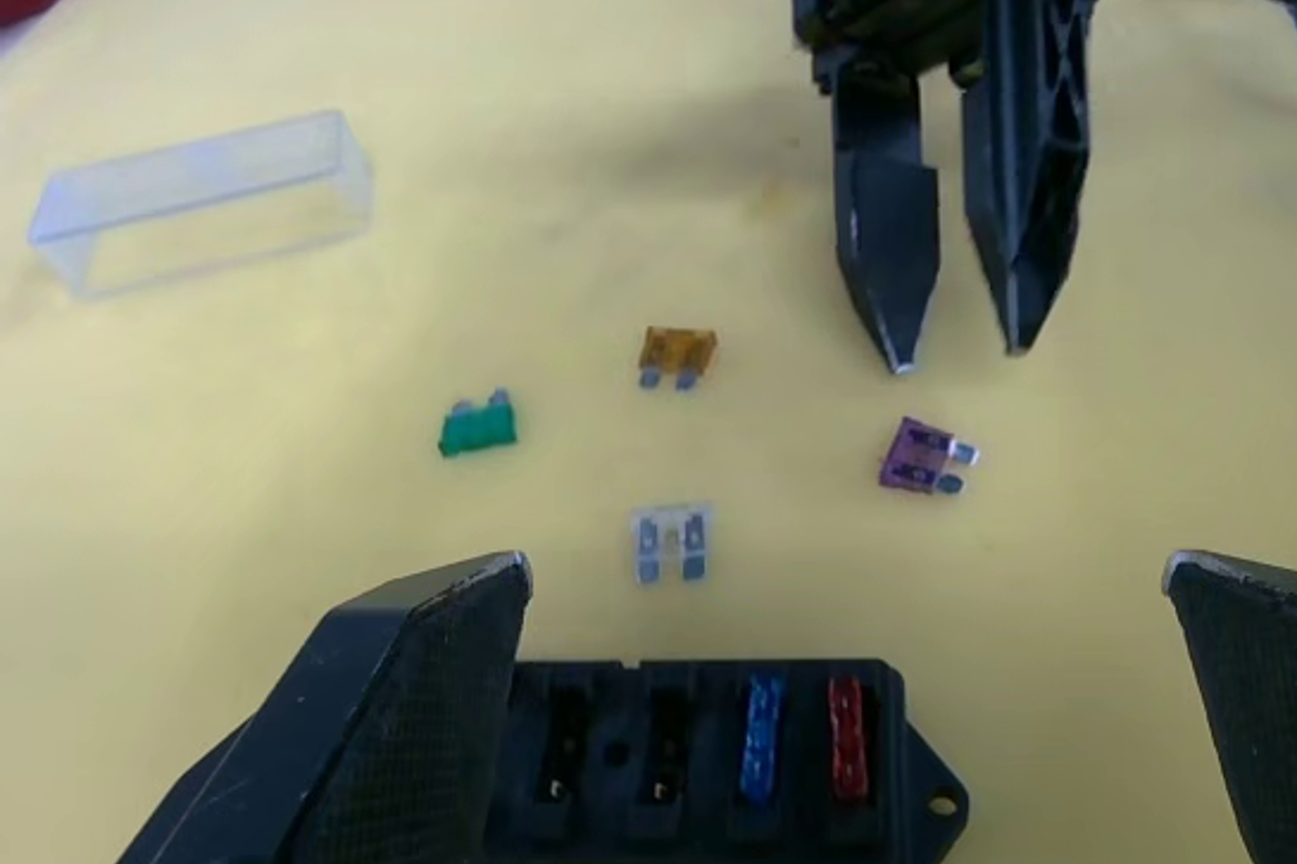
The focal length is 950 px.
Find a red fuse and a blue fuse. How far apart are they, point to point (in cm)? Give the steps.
Red fuse: at (843, 724), depth ≈ 14.3 cm
Blue fuse: at (762, 724), depth ≈ 14.6 cm
Offset across the image ≈ 1.2 cm
Depth offset = 14.6 - 14.3 = 0.3 cm
Straight-line distance = √(offset across the image² + depth offset²) = √(1.2² + 0.3²) = 1.2 cm
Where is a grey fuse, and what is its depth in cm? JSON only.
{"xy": [674, 541], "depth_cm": 21.1}
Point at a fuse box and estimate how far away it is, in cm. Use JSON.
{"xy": [693, 808], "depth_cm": 14.4}
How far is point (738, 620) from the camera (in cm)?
19.7
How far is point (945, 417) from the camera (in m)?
0.22
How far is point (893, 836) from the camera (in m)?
0.14
